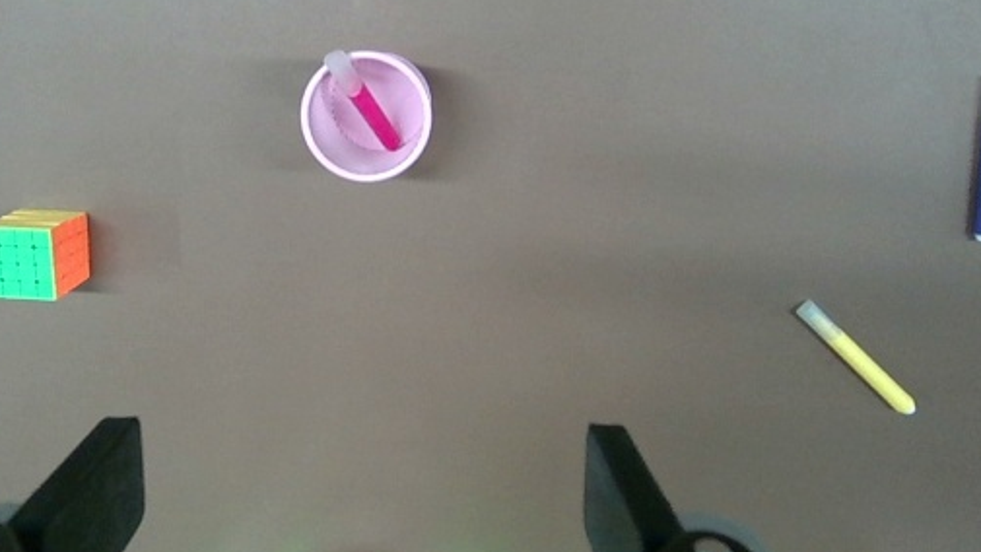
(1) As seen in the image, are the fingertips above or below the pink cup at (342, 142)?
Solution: below
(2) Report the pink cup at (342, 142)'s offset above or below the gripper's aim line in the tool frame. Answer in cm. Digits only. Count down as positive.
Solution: -5.8
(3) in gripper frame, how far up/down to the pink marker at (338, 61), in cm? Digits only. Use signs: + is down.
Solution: -11.5
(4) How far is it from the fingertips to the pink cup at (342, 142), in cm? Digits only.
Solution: 43.5
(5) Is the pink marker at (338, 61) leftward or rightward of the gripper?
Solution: left
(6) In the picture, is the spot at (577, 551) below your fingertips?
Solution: yes
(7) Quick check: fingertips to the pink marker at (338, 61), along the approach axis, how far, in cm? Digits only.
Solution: 34.9
